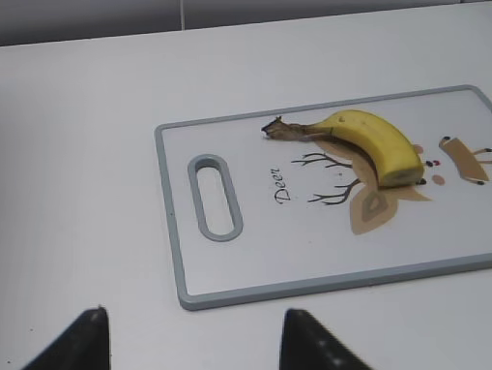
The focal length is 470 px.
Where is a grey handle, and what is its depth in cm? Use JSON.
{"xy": [207, 160], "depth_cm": 48.2}
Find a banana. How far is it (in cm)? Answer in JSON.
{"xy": [396, 160], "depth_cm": 43.0}
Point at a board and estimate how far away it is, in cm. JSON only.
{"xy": [312, 227], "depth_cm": 42.1}
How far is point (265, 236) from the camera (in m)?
0.416
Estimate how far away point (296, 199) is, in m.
0.443
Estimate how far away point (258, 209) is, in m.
0.437
